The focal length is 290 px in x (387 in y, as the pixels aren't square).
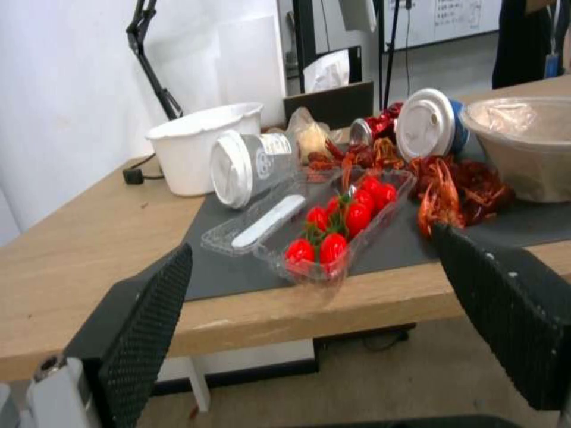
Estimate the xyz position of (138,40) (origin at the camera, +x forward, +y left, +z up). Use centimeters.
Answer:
(67.3, 35.5, 32.1)

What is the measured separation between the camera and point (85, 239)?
43.5 centimetres

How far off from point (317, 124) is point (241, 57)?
333mm

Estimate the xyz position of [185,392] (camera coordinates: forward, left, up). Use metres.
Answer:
(1.125, 0.400, -0.506)

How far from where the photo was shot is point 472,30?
2395mm

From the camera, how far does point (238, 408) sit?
3.420 ft

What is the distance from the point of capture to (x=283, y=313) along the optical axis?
242 mm

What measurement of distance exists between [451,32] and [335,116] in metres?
2.311

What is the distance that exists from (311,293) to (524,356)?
0.185m

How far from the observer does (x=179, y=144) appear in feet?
1.500

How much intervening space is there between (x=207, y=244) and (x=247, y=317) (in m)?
0.114

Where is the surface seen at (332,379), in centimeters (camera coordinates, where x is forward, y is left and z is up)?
(107.9, -16.7, -44.6)

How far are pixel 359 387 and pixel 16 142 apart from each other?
1241mm

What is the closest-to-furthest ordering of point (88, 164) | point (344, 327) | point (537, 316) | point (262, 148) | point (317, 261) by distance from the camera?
point (537, 316), point (344, 327), point (317, 261), point (262, 148), point (88, 164)

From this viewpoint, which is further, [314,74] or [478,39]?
[478,39]

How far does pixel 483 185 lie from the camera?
0.304 m

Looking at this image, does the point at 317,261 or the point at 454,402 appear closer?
the point at 317,261

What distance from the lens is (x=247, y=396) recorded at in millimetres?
1075

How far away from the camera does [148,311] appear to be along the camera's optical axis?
8.6 cm

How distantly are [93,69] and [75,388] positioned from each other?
3.033 ft

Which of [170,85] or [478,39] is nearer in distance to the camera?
[170,85]

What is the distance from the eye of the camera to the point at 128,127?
0.825 m

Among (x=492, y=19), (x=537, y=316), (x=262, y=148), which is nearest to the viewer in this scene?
(x=537, y=316)
